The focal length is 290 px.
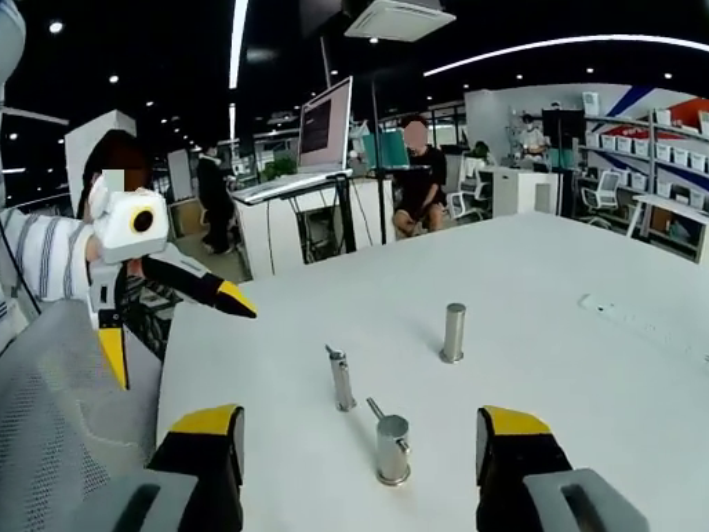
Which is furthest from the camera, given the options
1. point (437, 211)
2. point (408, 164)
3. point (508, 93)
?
point (508, 93)

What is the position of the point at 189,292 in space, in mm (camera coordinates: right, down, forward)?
(-170, 26, 266)

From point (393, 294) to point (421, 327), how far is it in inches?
4.02

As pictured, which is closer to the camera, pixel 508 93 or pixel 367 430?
pixel 367 430

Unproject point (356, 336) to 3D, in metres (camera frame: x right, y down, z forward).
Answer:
(0.003, 0.089, 0.357)

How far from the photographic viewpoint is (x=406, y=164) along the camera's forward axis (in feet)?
5.919

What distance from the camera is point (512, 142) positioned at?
15.424ft

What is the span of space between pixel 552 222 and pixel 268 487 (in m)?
1.004

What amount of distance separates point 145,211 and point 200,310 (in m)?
0.295

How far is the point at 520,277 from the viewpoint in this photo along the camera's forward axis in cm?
45.8

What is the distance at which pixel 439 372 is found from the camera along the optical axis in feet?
0.913

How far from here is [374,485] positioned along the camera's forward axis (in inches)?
6.64

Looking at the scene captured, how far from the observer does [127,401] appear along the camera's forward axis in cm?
22.7

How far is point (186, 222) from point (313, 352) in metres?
5.124

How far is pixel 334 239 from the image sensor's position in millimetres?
2716

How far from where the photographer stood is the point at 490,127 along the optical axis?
16.345ft

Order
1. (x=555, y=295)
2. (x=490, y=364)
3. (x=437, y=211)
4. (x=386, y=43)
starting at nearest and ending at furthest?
(x=490, y=364)
(x=555, y=295)
(x=437, y=211)
(x=386, y=43)

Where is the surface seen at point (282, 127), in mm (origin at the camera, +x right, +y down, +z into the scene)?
(-1370, -2693, 5063)

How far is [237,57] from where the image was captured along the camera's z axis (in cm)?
296.2

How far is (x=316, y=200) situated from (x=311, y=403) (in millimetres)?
1871

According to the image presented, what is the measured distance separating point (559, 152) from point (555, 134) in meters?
0.243
